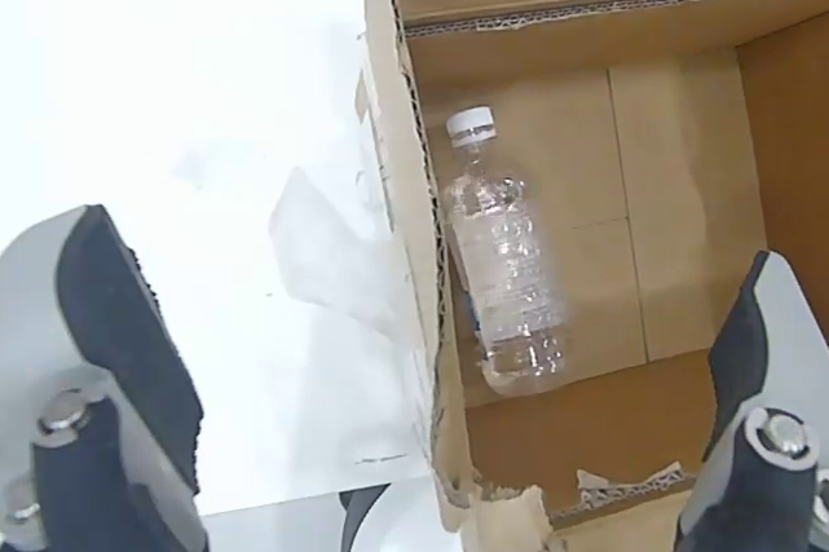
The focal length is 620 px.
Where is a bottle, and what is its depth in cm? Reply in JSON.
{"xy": [497, 234], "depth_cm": 38.7}
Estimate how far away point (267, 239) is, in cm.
41.2
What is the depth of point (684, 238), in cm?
46.4
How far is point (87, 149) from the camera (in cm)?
38.8
